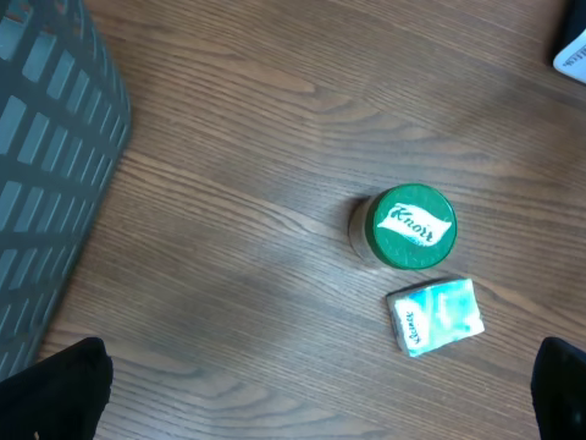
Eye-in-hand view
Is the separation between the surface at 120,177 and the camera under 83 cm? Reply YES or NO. YES.
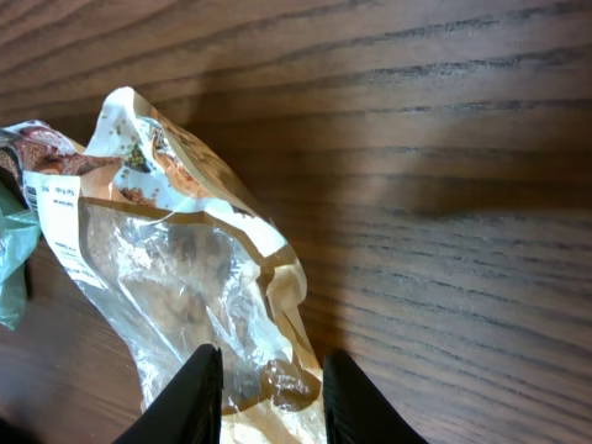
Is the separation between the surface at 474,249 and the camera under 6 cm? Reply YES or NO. NO.
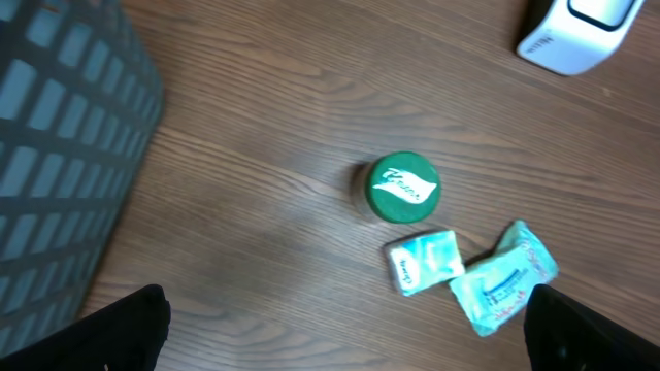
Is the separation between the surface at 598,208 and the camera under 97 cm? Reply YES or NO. YES.
